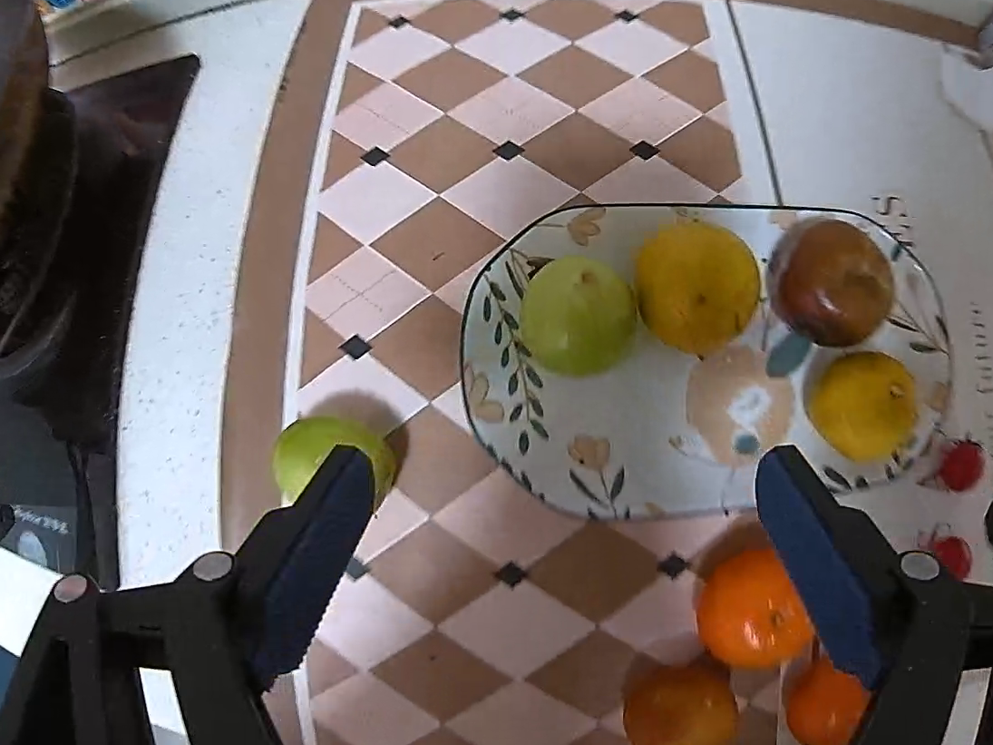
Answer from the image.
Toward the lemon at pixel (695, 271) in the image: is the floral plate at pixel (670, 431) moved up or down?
Up
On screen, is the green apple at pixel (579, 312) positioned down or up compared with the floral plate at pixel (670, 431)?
Up
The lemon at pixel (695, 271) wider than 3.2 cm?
Yes
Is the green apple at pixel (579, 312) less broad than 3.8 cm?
No
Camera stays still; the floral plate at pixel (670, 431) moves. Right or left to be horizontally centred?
Left
